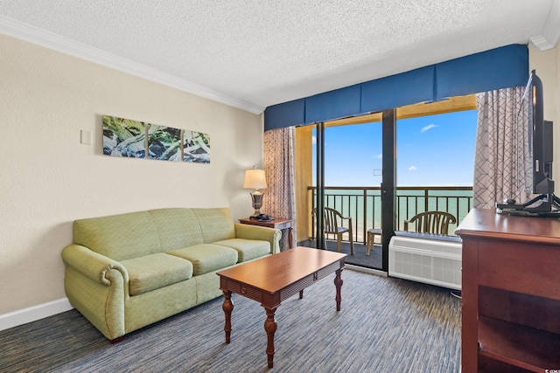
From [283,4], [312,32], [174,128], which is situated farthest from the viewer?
[174,128]

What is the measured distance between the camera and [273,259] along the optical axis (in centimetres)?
241

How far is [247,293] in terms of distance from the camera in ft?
5.92

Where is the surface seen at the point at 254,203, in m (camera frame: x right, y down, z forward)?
(-0.40, 0.26, 4.03)

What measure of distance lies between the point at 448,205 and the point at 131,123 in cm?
433

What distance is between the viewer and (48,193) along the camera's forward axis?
7.65 ft

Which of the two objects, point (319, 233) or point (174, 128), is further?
point (319, 233)

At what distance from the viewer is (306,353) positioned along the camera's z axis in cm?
179

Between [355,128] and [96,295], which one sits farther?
[355,128]

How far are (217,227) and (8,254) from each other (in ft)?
6.20

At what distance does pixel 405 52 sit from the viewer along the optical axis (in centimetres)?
259

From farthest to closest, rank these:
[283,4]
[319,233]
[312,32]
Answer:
[319,233] → [312,32] → [283,4]

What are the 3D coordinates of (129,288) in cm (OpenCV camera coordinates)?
(-115, 78, 198)

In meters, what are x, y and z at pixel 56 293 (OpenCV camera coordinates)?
(-2.05, 0.98, 2.38)

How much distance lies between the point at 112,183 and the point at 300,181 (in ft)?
9.90

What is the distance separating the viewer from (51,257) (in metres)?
2.36

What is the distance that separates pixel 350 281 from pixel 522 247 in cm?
246

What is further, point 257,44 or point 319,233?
point 319,233

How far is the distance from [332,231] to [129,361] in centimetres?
312

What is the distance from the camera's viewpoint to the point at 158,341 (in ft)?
6.37

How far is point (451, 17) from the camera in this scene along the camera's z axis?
2047 mm

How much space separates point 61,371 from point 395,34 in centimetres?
350

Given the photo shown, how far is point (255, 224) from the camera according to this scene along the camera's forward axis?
150 inches
